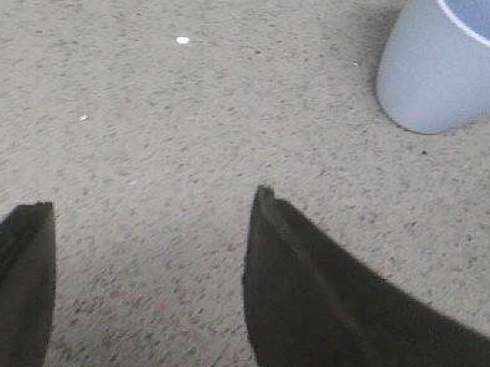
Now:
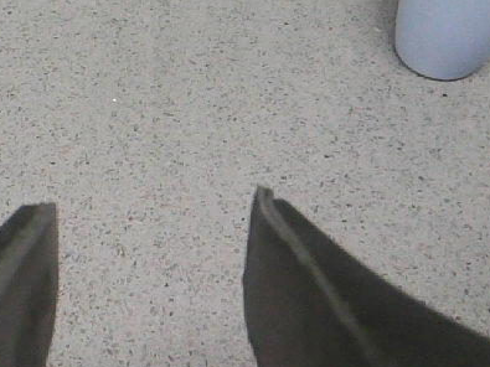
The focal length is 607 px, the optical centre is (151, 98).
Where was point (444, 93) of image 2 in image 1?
[424, 150]
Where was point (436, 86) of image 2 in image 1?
[416, 140]
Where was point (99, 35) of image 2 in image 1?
[44, 63]
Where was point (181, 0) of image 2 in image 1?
[140, 16]
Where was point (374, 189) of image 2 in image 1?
hidden
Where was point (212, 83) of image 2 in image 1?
[172, 133]
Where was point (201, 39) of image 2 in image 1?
[161, 71]
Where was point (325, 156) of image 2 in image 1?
hidden
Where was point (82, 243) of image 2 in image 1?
hidden
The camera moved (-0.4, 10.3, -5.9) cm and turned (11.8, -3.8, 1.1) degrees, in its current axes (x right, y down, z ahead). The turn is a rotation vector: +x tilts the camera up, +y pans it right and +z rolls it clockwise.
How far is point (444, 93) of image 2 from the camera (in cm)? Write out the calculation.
In image 1: (424, 150)
Lens distortion: small
Without the rotation = (424, 150) rotated by (-11.8, 3.8, -1.1) degrees = (489, 278)
Disparity in y = 278 − 93 = 185 px
Pixels from centre = 278 − 98 = 180 px
Depth = (focal length × move down − pixels from centre × move ahead) / disparity = (607 × 10.3 − 180 × (-5.9)) / 185 = (6252.1 − (-1062)) / 185 = 7314.1 / 185 = 39.5 cm
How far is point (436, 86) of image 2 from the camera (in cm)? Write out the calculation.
In image 1: (416, 140)
Lens distortion: small
Without the rotation = (416, 140) rotated by (-11.8, 3.8, -1.1) degrees = (478, 267)
Disparity in y = 267 − 86 = 181 px
Pixels from centre = 267 − 98 = 169 px
Depth = (focal length × move down − pixels from centre × move ahead) / disparity = (607 × 10.3 − 169 × (-5.9)) / 181 = (6252.1 − (-997.1)) / 181 = 7249.2 / 181 = 40.1 cm
